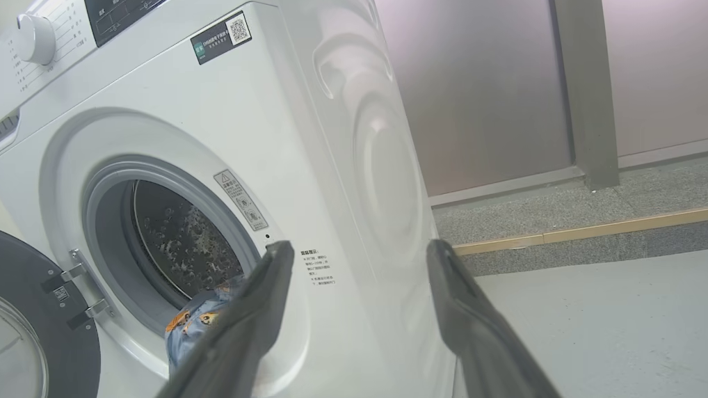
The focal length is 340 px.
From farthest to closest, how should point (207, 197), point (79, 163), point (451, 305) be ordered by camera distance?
point (79, 163) → point (207, 197) → point (451, 305)

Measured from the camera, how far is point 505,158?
113.5 centimetres

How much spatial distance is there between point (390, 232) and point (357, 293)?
0.459ft

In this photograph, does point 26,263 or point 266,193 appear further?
point 26,263

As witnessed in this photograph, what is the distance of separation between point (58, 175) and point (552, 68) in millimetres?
1201

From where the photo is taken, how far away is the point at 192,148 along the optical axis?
39.6cm

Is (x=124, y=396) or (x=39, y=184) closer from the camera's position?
(x=39, y=184)

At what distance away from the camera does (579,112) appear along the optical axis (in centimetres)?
99.5

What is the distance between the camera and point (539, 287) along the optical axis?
88.3 centimetres

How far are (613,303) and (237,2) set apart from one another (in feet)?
3.059

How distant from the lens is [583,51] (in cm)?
92.3

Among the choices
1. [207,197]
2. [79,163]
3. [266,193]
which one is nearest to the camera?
[266,193]

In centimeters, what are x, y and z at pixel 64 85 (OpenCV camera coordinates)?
(-35.6, -13.9, 41.6)

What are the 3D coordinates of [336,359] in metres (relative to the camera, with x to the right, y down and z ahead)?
(-0.022, 0.201, 0.430)

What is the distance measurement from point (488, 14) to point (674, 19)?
49.3cm

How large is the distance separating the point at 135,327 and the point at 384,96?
58.8cm

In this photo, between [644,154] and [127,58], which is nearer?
[127,58]

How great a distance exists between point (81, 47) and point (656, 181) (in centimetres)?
130.5

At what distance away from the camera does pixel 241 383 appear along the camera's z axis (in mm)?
71

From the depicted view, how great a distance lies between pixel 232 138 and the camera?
0.356m

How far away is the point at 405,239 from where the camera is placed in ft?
1.818

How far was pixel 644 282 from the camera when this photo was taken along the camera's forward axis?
0.784m

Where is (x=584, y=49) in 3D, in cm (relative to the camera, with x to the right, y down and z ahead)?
(63.7, -41.4, 92.1)
